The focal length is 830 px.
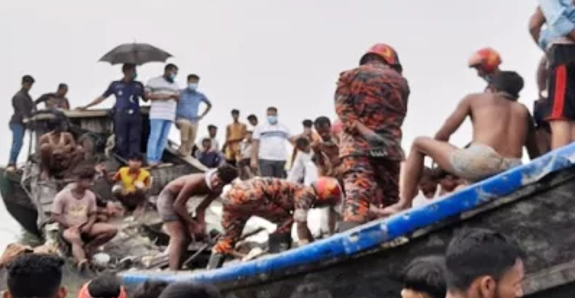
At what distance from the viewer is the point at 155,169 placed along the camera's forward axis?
1347 cm

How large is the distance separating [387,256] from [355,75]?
162 cm

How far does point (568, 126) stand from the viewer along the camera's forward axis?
4819 millimetres

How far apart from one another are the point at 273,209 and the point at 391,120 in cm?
151

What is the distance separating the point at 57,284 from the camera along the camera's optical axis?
9.88ft

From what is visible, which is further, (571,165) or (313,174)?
(313,174)

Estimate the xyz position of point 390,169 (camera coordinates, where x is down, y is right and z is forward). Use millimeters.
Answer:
(154, 755, 6226)

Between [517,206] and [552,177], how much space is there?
25 centimetres

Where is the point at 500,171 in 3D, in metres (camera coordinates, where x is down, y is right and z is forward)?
(0.13, 1.22, 4.90)

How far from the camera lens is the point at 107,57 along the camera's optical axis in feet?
54.1

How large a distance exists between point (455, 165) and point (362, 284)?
92 cm

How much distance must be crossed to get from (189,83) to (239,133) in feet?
8.33

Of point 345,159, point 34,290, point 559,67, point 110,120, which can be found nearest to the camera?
point 34,290

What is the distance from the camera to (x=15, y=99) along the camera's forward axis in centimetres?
1607

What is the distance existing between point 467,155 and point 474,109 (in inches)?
17.7

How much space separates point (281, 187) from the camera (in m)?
7.06

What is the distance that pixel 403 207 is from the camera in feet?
17.7

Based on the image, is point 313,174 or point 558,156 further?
point 313,174

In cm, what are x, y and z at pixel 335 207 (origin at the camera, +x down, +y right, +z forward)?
(51, 41, 728)

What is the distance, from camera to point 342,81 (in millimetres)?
6094

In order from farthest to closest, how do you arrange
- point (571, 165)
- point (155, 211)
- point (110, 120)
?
point (110, 120) > point (155, 211) > point (571, 165)

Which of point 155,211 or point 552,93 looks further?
point 155,211

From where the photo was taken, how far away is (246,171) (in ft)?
52.3
